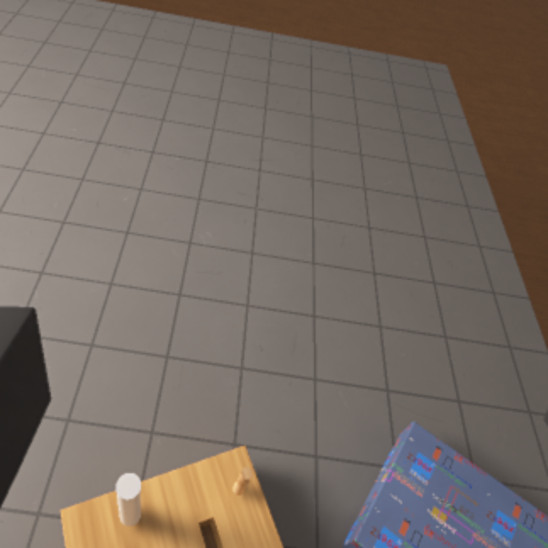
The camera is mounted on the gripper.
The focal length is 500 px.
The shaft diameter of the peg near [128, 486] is 1.2 cm.
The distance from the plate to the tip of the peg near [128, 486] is 5.9 cm.
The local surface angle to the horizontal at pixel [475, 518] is 0 degrees.
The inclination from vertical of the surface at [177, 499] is 90 degrees.
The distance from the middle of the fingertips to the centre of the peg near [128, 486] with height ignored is 4.6 cm.
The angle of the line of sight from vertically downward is 39 degrees.
